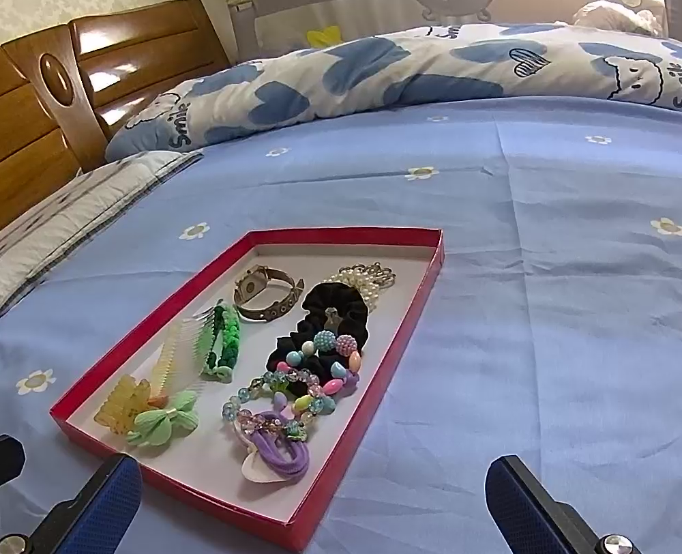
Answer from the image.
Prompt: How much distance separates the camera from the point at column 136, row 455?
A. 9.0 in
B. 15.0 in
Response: A

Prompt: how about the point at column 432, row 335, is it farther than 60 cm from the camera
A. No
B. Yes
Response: A

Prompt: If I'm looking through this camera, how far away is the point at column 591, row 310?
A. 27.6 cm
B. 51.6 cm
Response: A

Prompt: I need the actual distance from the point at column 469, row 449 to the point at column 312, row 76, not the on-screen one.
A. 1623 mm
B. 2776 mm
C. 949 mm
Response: C

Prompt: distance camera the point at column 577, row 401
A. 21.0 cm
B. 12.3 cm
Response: A

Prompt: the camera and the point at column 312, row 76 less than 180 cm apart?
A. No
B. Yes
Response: B

